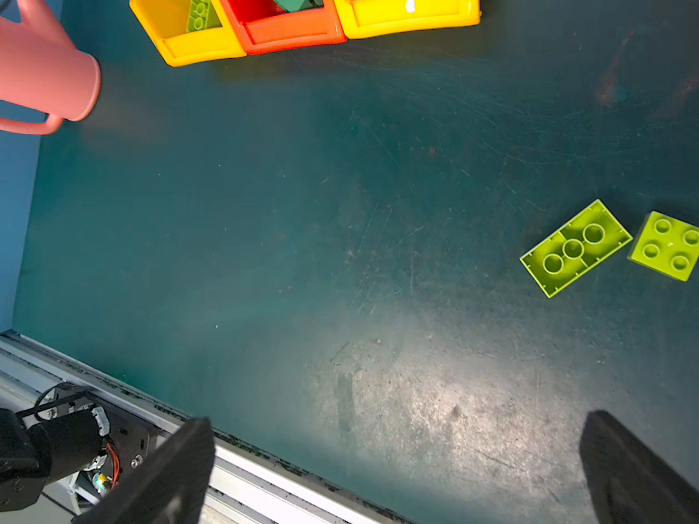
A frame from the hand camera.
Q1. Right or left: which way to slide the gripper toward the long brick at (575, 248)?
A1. right

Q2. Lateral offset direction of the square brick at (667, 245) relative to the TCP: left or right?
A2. right

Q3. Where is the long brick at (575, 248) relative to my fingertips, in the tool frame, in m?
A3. 0.130 m right / 0.037 m down / 0.172 m forward

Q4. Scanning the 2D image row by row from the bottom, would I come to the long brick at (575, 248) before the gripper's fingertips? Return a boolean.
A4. false

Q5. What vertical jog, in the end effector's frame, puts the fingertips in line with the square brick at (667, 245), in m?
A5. 0.025 m down

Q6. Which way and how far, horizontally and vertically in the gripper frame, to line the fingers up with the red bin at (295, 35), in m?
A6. 0.088 m left / 0.087 m up

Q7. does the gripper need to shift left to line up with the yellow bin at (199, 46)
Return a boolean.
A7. true

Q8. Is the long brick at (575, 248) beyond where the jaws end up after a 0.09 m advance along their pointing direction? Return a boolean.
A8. true

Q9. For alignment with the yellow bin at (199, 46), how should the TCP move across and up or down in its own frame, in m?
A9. 0.204 m left / 0.077 m up

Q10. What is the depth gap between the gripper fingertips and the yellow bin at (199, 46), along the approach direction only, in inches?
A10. 15.3 in

